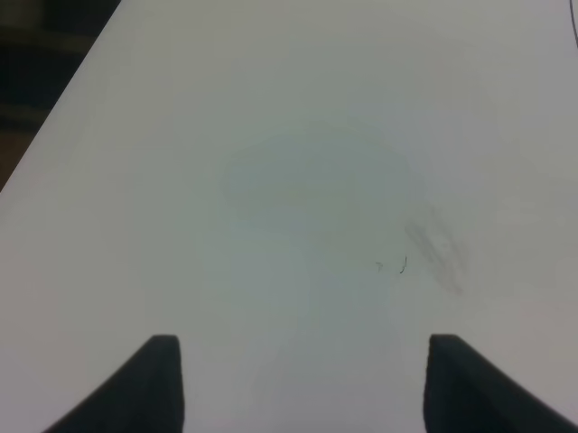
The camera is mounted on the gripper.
Operator: which is deeper the spot at (x=448, y=279) or the spot at (x=219, y=48)
Robot: spot at (x=219, y=48)
Operator: Please determine how far apart the spot at (x=73, y=391) and the spot at (x=361, y=115) are. (Unit: centimetres) Number only.
Robot: 30.3
Operator: Which of the spot at (x=478, y=246) or the spot at (x=361, y=115) is the shorter distance from the camera?
Robot: spot at (x=478, y=246)
Operator: What depth does the camera see the spot at (x=73, y=391) at? (Unit: centimetres) Number only.
Robot: 33.9
